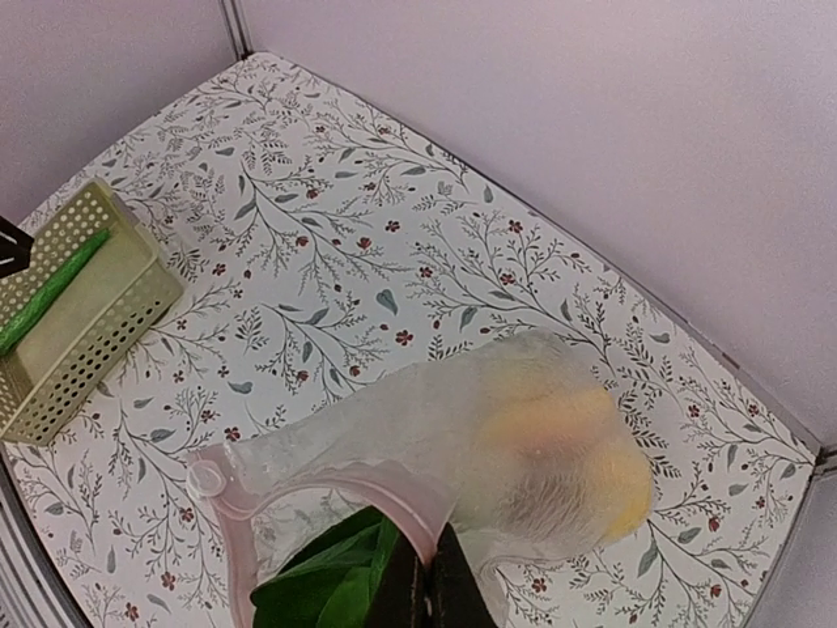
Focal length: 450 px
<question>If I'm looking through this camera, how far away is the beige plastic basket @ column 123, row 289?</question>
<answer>38.5 centimetres</answer>
